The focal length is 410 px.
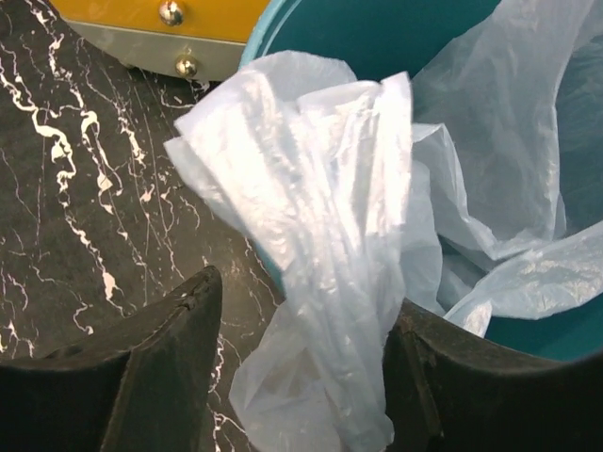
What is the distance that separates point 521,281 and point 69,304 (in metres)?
0.408

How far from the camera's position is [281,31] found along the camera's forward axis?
0.641ft

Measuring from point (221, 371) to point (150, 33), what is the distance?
0.333m

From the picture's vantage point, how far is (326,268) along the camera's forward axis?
3.81 inches

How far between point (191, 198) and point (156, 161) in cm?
5.7

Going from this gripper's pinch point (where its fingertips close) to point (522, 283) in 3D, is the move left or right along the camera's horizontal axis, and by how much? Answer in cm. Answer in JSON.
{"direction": "right", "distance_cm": 10.0}

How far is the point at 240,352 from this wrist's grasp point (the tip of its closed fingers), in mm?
296

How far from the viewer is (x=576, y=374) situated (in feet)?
0.131

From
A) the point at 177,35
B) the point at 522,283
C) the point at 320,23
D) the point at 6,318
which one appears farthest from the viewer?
the point at 6,318

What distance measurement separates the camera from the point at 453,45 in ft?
0.871

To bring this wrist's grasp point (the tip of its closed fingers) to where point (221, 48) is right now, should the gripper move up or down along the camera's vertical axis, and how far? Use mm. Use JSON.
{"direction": "up", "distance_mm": 188}

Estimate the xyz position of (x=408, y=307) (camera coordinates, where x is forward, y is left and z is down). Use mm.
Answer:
(104, -27, 21)

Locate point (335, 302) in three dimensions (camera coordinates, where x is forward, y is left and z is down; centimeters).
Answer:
(9.7, -0.8, 1.8)

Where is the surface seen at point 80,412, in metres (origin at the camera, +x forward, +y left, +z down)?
(0.052, 0.029, 0.025)

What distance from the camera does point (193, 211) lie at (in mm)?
439

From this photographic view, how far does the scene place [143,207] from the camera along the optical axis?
43.4 cm

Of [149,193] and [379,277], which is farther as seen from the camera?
[149,193]

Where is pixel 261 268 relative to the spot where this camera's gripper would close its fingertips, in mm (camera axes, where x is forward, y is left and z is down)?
(286, 38, 27)

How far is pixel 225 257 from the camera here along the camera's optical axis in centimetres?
43.4

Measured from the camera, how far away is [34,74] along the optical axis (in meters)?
0.448

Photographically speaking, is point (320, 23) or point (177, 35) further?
point (177, 35)

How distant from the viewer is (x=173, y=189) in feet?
1.447

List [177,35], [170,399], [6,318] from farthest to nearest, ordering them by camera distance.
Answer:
[6,318] > [177,35] > [170,399]

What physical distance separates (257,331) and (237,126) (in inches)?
13.61

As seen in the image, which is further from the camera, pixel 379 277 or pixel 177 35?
pixel 177 35

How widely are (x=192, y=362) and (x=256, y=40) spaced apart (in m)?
0.142

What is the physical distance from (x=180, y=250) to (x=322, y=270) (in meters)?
0.359
